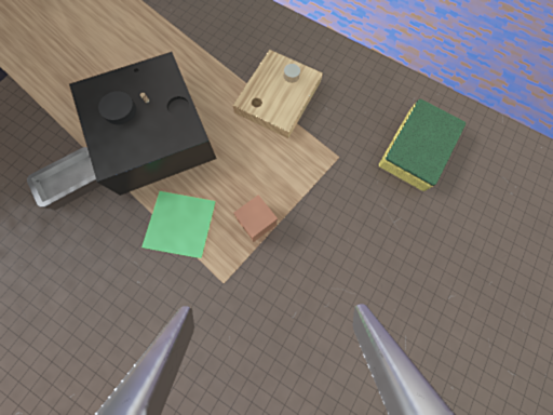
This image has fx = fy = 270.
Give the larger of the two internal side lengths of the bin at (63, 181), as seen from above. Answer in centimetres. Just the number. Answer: 7.2
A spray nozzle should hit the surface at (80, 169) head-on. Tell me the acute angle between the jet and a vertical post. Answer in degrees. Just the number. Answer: 0
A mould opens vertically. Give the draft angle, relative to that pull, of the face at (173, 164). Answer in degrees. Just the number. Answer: 0
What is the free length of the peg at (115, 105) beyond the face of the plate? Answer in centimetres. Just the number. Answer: 1.0
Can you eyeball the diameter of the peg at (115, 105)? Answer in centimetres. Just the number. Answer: 4.0
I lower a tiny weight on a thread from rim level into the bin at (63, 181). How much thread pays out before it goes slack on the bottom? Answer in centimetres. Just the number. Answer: 1.2
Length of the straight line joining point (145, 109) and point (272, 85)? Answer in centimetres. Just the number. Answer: 17.5
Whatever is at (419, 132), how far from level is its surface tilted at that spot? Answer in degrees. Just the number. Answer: 0
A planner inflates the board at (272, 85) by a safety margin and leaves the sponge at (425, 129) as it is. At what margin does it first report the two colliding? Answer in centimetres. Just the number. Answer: 13.1
